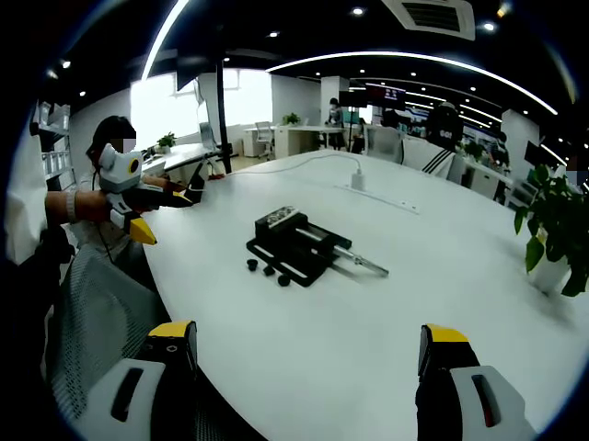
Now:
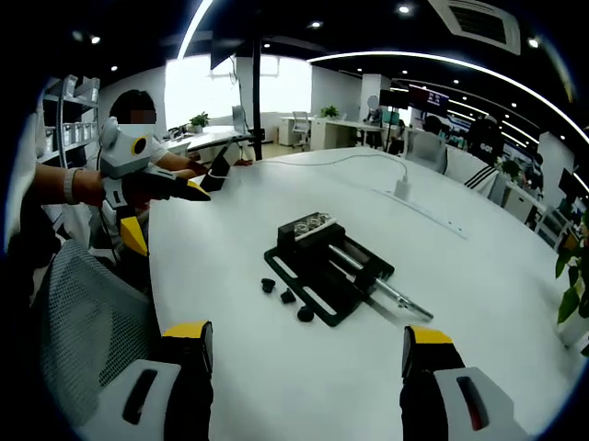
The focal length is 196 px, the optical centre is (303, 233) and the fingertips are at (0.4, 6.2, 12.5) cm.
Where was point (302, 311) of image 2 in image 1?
[281, 278]
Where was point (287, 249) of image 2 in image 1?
[263, 237]
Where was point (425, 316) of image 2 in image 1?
[382, 272]
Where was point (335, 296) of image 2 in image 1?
[305, 265]
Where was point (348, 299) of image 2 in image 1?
[316, 267]
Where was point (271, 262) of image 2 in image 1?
[252, 249]
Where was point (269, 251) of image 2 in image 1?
[249, 241]
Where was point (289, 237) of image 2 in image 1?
[264, 227]
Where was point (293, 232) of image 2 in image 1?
[266, 223]
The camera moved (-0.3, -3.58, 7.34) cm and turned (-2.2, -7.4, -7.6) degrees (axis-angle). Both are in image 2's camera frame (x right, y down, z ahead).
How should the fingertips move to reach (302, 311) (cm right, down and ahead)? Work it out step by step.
Same point in image 1: (281, 278)
Lens distortion: too large to triangulate
Estimated depth ≈ 20.6 cm
Right of the camera ≈ -0.1 cm
Down from the camera ≈ 8.8 cm
Offset = (right, down, depth) - fingertips = (-0.1, 8.8, 20.6) - (0.4, 6.2, 12.5) = (-0.5, 2.6, 8.1) cm
Between the fingers? no
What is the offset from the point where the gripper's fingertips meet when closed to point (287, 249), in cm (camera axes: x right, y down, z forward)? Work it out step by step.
Same point in image 1: (263, 237)
Lens distortion: small
Without the rotation = (263, 237) rotated by (2.2, 7.4, 7.6) degrees = (289, 226)
Shift in y = 226 - 249 = -23 px
Pixels from centre = 226 - 233 = -7 px
Depth = (focal length * move down - pixels from centre * move ahead) / shift = (196 * (-3.58) - (-7) * 7.34) / (-23) = (-701.68 - (-51.38)) / (-23) = -650.3 / (-23) = 28.3 cm
Right of the camera = (x - centre x) * depth / focal length = (287 - 303) * 28.3 / 196 = -2.3 cm
Down from the camera = (y - centre y) * depth / focal length = (249 - 233) * 28.3 / 196 = 2.3 cm
Offset = (right, down, depth) - fingertips = (-2.3, 2.3, 28.3) - (0.4, 6.2, 12.5) = (-2.7, -3.9, 15.8) cm
Between the fingers? no
